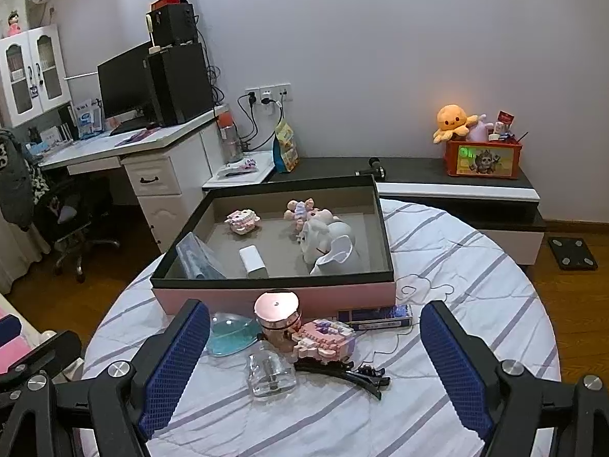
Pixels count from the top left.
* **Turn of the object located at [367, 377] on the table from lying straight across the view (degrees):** 29
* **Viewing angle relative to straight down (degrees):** 57
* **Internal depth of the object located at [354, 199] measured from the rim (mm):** 50
